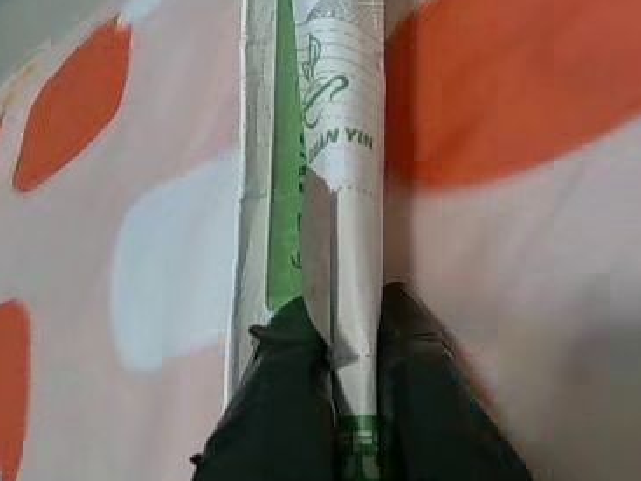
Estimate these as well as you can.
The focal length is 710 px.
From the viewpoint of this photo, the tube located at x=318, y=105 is ten centimetres away.
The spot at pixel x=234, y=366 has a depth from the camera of eleven centimetres.
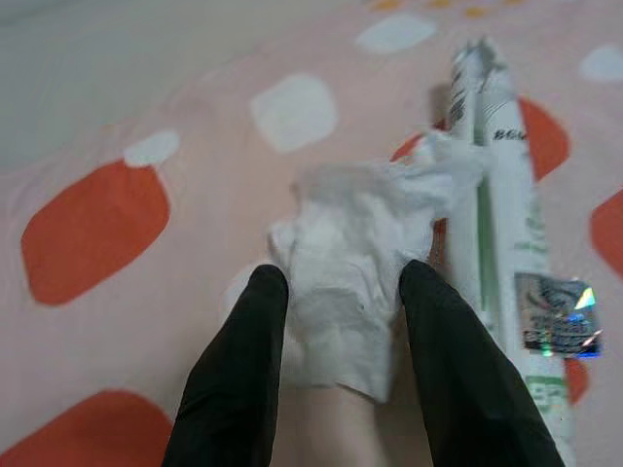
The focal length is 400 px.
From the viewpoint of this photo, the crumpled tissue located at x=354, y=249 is eleven centimetres away.
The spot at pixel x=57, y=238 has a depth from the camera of sixteen centimetres.
